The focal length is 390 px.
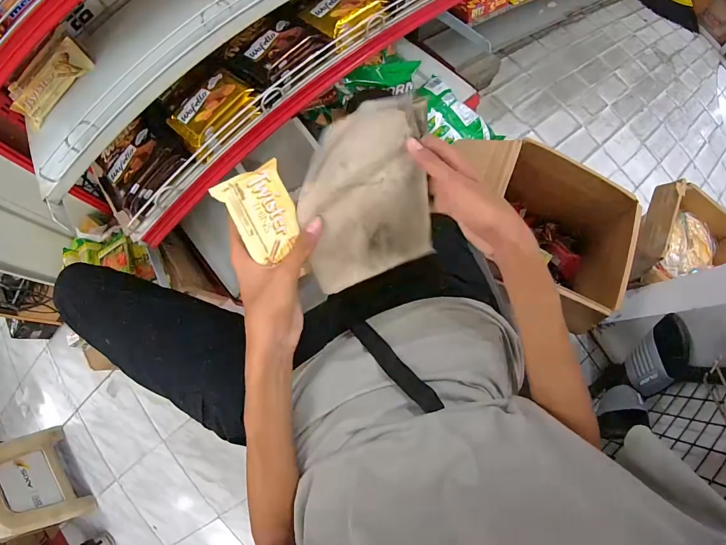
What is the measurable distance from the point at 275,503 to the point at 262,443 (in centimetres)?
7.8

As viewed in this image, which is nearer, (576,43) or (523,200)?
(523,200)

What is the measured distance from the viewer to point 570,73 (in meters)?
1.34

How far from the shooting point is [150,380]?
491 mm

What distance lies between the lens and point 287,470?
0.41 meters

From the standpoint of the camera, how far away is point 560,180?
79.7 centimetres

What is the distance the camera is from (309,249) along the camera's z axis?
40.7 cm

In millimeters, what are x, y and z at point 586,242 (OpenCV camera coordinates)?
(540, -80, 836)

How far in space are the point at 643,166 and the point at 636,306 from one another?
29.37 inches

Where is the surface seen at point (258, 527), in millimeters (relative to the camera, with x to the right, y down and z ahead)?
(-133, 312, 396)

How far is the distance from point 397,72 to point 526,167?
0.37 meters

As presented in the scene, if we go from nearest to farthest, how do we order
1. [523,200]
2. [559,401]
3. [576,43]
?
1. [559,401]
2. [523,200]
3. [576,43]

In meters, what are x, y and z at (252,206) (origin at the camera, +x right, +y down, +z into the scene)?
(-0.116, -0.071, 0.400)

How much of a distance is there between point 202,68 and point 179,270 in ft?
1.69

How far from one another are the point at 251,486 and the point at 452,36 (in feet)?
4.92

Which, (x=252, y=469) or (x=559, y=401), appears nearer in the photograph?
(x=559, y=401)

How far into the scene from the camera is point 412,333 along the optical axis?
0.45 m

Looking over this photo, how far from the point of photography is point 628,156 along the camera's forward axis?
1.23 m

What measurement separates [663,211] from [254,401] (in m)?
1.09

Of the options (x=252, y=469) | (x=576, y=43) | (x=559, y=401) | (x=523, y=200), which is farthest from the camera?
(x=576, y=43)

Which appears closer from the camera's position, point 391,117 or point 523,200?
point 391,117

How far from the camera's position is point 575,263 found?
2.944ft

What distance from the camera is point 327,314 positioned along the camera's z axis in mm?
564
